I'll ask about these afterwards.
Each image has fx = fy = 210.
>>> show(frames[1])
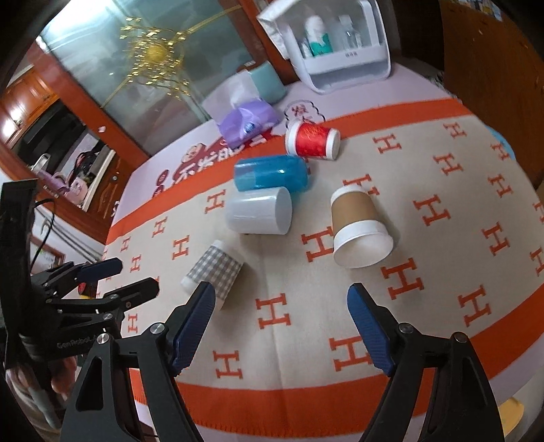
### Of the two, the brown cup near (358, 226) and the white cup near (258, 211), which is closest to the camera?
Going with the brown cup.

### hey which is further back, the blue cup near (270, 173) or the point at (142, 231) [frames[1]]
The point at (142, 231) is farther.

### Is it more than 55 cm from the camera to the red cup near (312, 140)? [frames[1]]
No.

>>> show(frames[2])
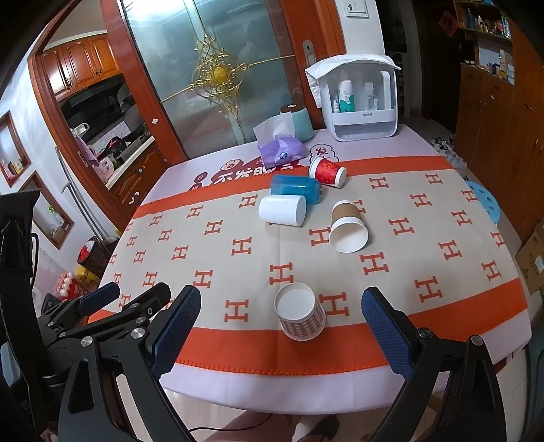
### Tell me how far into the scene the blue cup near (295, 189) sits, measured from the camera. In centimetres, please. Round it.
That's 49 cm.

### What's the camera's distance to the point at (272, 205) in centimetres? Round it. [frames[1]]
Around 29 cm.

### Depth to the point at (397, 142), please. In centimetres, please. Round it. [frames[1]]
It's 34 cm away.

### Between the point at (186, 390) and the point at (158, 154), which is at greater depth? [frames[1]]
The point at (158, 154) is further.

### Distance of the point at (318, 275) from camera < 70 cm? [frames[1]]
Yes.

